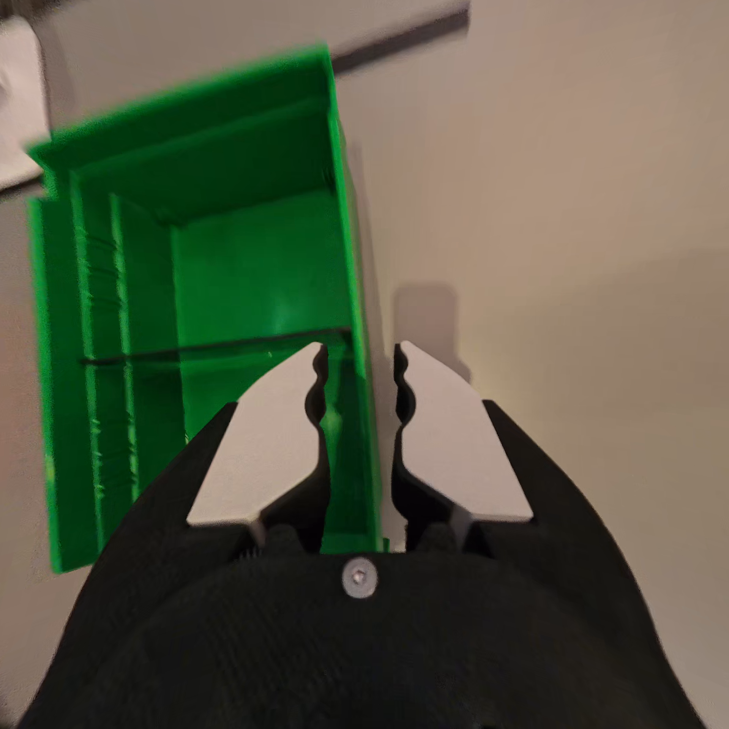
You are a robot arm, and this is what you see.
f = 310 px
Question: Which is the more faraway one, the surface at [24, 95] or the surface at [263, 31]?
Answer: the surface at [24, 95]

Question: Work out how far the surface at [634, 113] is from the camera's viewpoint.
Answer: 21.7 centimeters

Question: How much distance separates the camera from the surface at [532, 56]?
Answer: 23.1 centimeters

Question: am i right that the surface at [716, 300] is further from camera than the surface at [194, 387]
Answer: nope

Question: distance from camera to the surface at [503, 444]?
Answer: 8.0 centimeters

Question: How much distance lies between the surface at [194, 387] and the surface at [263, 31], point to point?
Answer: 33.1 centimeters

